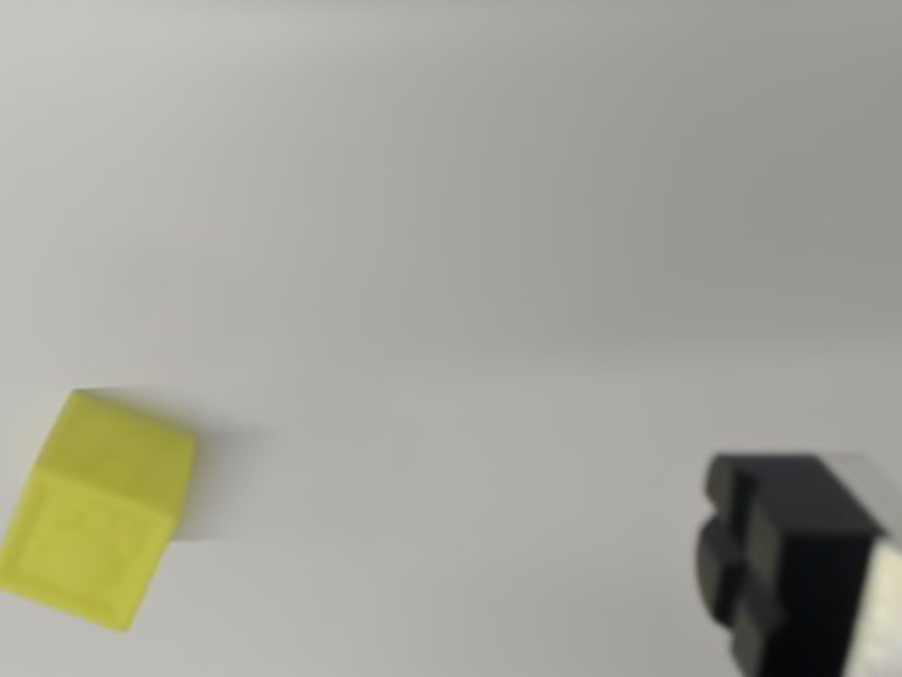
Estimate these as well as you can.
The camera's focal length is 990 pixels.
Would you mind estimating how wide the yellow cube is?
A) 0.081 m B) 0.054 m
B)
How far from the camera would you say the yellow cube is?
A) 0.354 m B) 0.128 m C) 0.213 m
A)
